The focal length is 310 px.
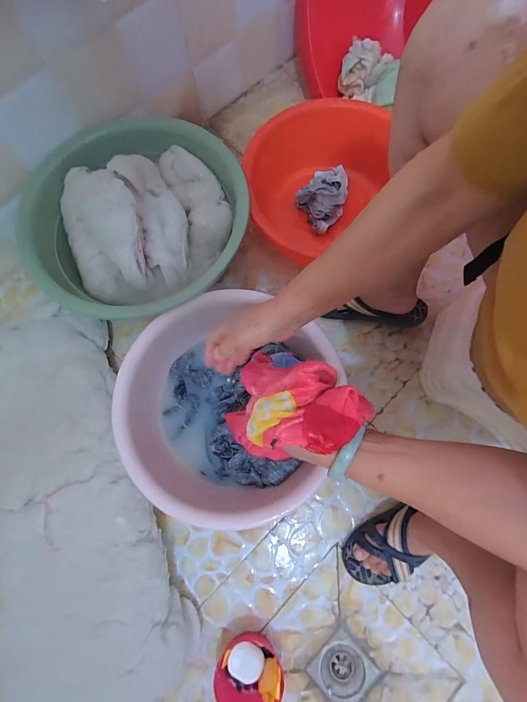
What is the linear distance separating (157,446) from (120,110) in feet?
2.362

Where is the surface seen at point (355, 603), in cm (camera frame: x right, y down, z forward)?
(17.1, 46.7, 56.7)

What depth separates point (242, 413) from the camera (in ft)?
1.894

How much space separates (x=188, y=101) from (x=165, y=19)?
168 millimetres

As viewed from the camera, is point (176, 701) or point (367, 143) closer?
point (176, 701)

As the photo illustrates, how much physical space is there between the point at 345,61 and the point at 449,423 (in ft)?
2.894

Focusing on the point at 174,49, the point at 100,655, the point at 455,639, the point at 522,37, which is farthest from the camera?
the point at 174,49

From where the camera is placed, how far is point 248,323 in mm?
373

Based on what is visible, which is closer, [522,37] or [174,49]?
[522,37]

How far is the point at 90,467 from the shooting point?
569 mm

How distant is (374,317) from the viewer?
660mm

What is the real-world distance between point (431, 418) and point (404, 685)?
475 millimetres

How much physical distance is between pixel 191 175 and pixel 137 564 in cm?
75.9

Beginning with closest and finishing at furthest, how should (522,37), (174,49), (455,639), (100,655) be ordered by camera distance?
(522,37)
(100,655)
(455,639)
(174,49)

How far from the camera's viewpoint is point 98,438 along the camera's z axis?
58.6 centimetres

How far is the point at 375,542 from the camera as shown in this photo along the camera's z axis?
55.5 centimetres

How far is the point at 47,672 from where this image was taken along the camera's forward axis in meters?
0.489

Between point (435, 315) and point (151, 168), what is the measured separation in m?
0.687

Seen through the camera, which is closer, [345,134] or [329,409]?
[329,409]

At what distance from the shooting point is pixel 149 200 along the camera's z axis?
621mm

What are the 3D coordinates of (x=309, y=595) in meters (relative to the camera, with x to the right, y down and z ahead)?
(0.087, 0.464, 0.582)

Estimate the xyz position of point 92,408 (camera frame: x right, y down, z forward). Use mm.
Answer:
(-335, 114, 603)

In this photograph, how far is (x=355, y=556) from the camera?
0.573 meters
